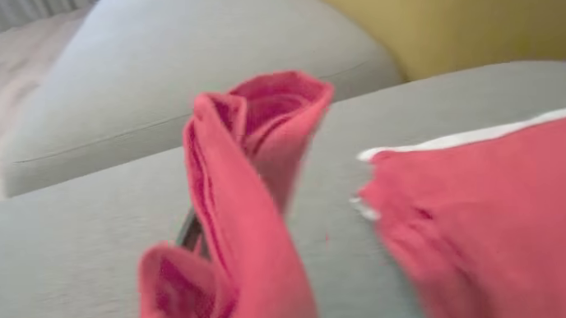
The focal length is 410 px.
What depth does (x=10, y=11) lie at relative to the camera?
3011 millimetres

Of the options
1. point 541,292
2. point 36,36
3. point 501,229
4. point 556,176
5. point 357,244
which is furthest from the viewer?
point 36,36

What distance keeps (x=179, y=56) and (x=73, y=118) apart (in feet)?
0.563

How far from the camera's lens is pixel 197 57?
0.558 meters

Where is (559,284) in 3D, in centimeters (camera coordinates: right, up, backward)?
(9.6, -4.4, -15.3)

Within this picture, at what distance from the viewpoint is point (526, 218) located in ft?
0.576

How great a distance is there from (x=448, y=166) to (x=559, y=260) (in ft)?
0.228

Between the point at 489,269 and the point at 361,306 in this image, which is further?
the point at 361,306

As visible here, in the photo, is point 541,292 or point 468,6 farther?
point 468,6

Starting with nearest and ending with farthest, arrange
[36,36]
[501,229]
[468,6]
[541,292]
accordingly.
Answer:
1. [541,292]
2. [501,229]
3. [468,6]
4. [36,36]

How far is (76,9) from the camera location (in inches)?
122.02

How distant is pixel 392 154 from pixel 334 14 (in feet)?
1.520

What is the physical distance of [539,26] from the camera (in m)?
0.480

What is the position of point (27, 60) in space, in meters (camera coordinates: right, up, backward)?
(-1.458, 0.572, -2.148)

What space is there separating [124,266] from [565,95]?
341mm

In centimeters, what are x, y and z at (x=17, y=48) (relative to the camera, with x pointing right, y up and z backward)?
(-173.1, 73.0, -244.5)

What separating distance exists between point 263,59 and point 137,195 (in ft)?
0.977

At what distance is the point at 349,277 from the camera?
0.204 metres

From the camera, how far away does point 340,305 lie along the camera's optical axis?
192 mm

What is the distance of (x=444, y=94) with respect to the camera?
0.365 metres

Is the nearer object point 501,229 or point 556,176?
point 501,229

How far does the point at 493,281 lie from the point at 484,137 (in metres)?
0.114

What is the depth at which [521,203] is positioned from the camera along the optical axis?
0.601 ft
